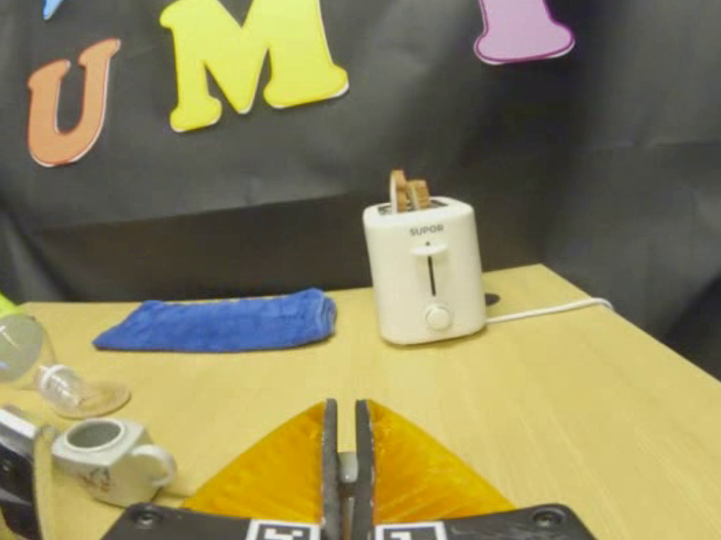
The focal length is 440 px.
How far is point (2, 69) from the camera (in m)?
0.871
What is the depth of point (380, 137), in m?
0.672
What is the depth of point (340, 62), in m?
0.682
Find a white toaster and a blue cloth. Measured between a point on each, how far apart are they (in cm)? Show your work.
White toaster: at (425, 265), depth ≈ 45.2 cm
Blue cloth: at (255, 322), depth ≈ 57.4 cm
Gap in the image plane ≈ 23.8 cm
Depth gap = 57.4 - 45.2 = 12.2 cm
Total distance = √(gap in the image plane² + depth gap²) = √(23.8² + 12.2²) = 26.7 cm
